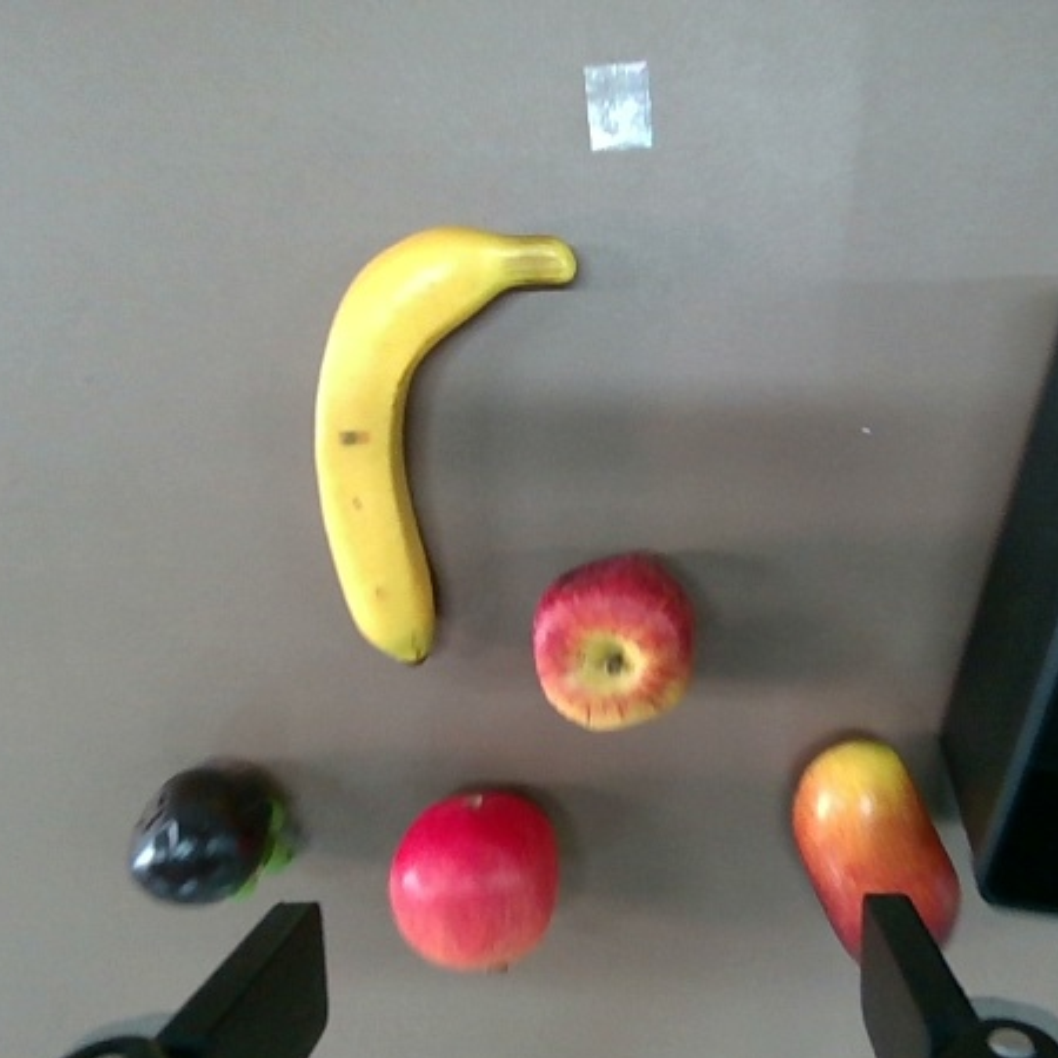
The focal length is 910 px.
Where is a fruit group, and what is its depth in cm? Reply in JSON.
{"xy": [861, 821], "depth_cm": 39.2}
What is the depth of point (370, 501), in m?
0.367
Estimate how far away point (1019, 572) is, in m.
0.359
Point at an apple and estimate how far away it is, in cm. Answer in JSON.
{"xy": [614, 621], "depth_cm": 35.7}
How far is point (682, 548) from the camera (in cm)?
40.4
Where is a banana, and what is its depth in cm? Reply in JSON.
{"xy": [431, 280], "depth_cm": 34.2}
